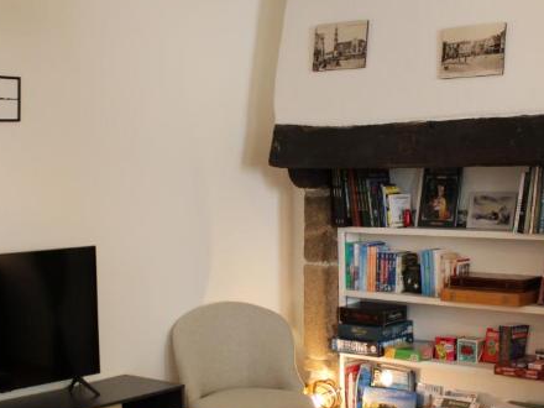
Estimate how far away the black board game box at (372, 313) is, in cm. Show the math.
Opposite edges: (337, 313), (407, 313)
Physical size ≈ 37.3 cm
Size in pixels = 407 - 337 = 70 px
Focal length ≈ 1050 px
Depth = focal length · physical size / size in pixels = 1050 · 37.3 / 70 = 559.5 cm
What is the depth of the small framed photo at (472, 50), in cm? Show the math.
Opposite edges: (438, 50), (505, 50)
Physical size ≈ 31.2 cm
Size in pixels = 505 - 438 = 67 px
Depth = focal length · physical size / size in pixels = 1050 · 31.2 / 67 = 489.0 cm
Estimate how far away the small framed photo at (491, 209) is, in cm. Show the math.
Opposite edges: (467, 212), (515, 212)
Physical size ≈ 23.9 cm
Size in pixels = 515 - 467 = 48 px
Depth = focal length · physical size / size in pixels = 1050 · 23.9 / 48 = 522.8 cm
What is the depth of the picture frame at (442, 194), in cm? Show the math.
Opposite edges: (442, 168), (436, 228)
Physical size ≈ 30.8 cm
Size in pixels = √((442 - 436)² + (228 - 168)²) = 60 px
Depth = focal length · physical size / size in pixels = 1050 · 30.8 / 60 = 539.0 cm
